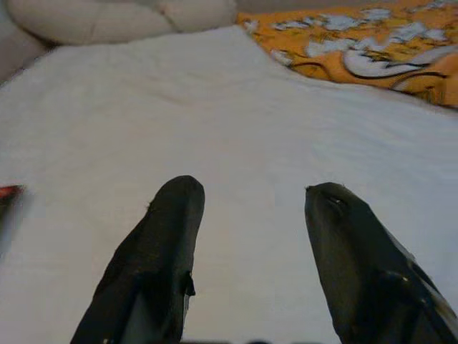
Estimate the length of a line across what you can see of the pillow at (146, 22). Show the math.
Real span ≈ 70.4 cm
Opposite edges: (16, 22), (233, 22)
Span in pixels = 233 - 16 = 217 px
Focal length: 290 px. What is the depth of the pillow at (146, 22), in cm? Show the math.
Depth = focal length · real span / span in pixels = 290 · 70.4 / 217 = 94.1 cm
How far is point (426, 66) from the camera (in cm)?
49.6
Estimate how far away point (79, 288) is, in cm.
28.6
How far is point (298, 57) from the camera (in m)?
0.702
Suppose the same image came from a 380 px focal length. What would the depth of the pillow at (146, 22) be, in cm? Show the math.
Depth = focal length · real span / span in pixels = 380 · 70.4 / 217 = 123.3 cm
